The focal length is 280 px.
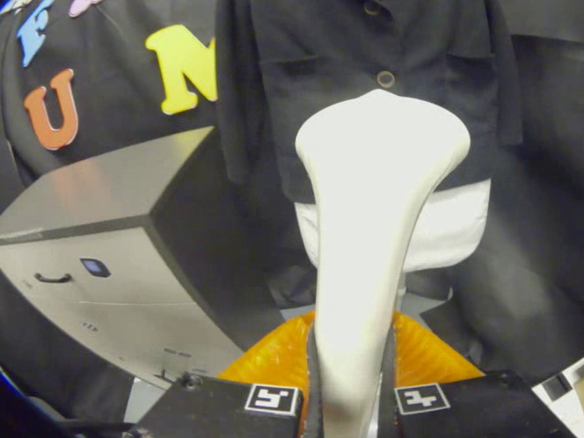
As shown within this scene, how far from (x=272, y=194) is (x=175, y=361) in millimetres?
628

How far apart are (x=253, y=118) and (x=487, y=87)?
38.2 cm

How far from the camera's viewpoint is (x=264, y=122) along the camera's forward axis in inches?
17.28

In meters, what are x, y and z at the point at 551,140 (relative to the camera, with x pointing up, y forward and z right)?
(0.191, 0.397, 0.551)

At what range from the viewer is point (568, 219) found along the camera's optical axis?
0.431m

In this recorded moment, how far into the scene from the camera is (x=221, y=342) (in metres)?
0.431

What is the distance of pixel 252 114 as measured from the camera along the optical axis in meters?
0.426

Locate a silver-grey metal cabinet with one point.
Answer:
[110, 258]

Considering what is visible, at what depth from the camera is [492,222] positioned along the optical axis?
0.729 m

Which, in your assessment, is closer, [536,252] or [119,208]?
[119,208]

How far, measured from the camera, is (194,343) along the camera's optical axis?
439 mm

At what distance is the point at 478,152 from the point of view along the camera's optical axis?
0.350 m

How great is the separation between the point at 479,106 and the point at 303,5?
316 millimetres

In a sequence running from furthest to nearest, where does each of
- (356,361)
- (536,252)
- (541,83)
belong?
(536,252), (541,83), (356,361)

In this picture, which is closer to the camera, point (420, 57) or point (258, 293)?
point (420, 57)

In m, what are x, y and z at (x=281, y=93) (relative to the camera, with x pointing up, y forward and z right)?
(0.192, 0.350, -0.021)

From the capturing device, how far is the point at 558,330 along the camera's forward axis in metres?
0.488

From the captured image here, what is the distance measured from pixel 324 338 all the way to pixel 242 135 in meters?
0.395
